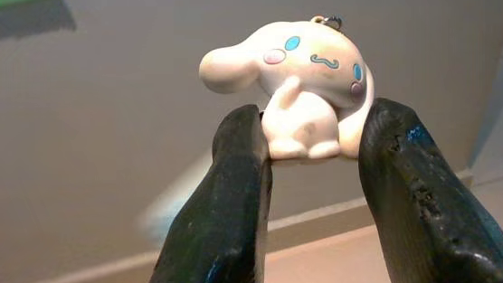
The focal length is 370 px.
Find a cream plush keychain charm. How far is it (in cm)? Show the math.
Location: (306, 64)
Opposite edges: (284, 22), (288, 158)
Span in the image = sqrt((288 - 284)^2 + (158 - 22)^2) = 136 px
Real span: about 3.7 cm
Depth = focal length * real span / span in the image = 370 * 3.7 / 136 = 10.1 cm
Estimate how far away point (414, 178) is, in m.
0.067
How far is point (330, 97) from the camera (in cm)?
9.5
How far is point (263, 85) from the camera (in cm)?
10.0
